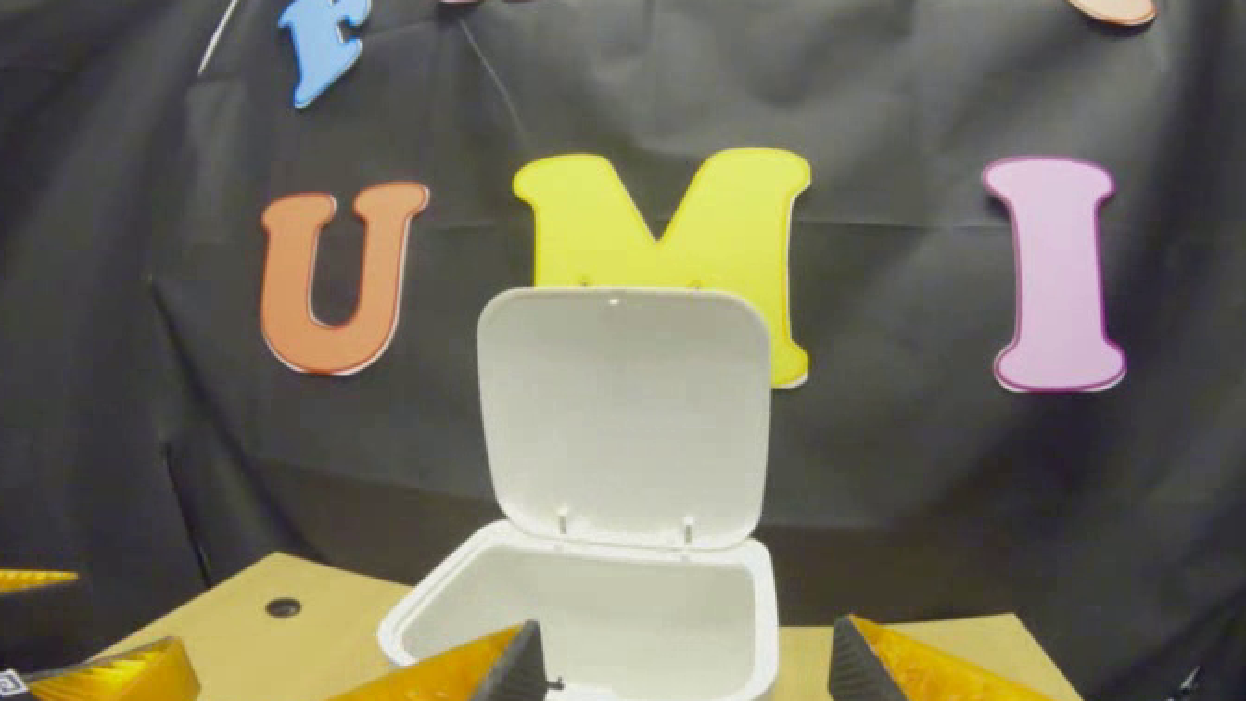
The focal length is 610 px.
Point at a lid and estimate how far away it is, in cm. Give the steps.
Location: (623, 369)
Edges: (483, 418), (768, 418)
Span in the image = 768 − 483 = 285 px
Actual span ≈ 16.6 cm
Distance = focal length × actual span / span in the image = 610 × 16.6 / 285 = 35.5 cm
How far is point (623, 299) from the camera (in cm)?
31.7
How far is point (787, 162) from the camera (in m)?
0.584
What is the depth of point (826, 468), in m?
0.630
